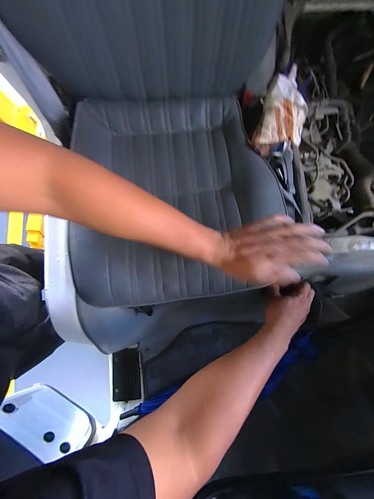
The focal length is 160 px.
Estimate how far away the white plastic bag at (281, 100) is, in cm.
36.4
